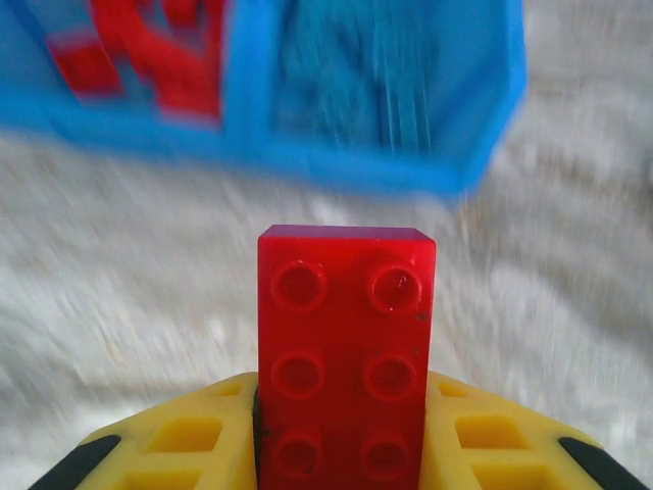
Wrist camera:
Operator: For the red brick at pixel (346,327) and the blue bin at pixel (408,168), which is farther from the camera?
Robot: The blue bin sits farther back.
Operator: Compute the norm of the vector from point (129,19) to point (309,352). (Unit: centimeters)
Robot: Estimated: 31.5 cm.
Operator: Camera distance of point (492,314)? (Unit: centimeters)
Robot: 30.2 cm or so.
